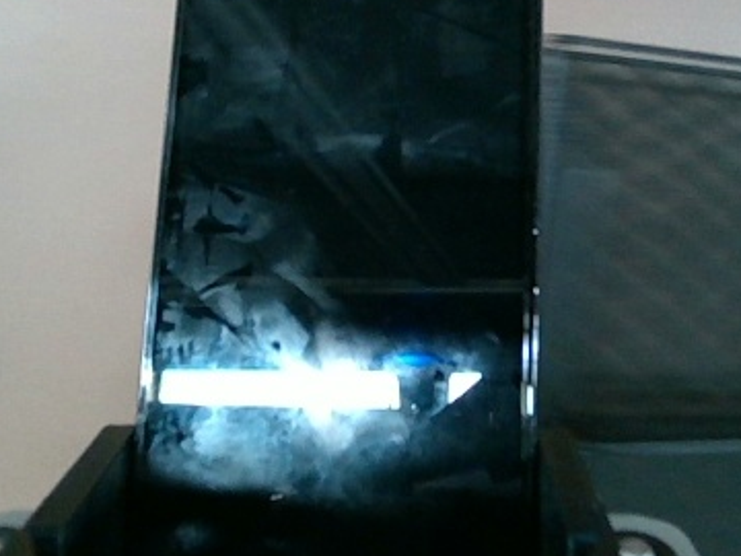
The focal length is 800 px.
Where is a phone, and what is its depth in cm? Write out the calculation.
Pixel: (336, 412)
Edges: (150, 303), (534, 309)
Size in pixels = √((534 − 150)² + (309 − 303)²) = 384 px
Physical size ≈ 6.9 cm
Depth = focal length × physical size / size in pixels = 800 × 6.9 / 384 = 14.4 cm
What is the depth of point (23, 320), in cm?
35.7
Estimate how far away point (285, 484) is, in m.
0.138
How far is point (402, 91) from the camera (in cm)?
14.6
